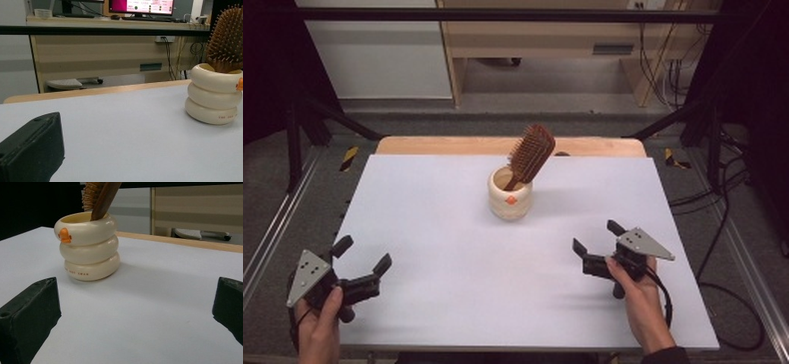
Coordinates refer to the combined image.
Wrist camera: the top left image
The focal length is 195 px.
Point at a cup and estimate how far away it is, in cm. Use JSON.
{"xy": [214, 94], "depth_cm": 34.4}
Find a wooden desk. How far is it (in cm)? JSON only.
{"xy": [102, 53], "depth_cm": 147.7}
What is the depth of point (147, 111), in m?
0.405
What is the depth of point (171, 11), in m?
1.809
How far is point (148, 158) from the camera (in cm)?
27.6
